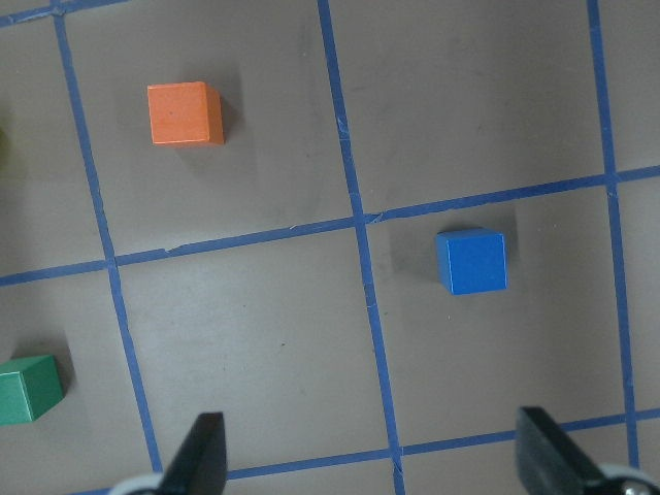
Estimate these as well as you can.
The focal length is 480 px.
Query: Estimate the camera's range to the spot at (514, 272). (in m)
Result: 0.458 metres
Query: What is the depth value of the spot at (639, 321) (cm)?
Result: 46.1 centimetres
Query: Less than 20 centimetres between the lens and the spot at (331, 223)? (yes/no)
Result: no
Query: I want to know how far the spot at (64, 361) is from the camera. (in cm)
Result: 48.3 centimetres
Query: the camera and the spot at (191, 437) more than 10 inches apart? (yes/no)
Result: no
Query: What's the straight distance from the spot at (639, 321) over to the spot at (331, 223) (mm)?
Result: 312 millimetres
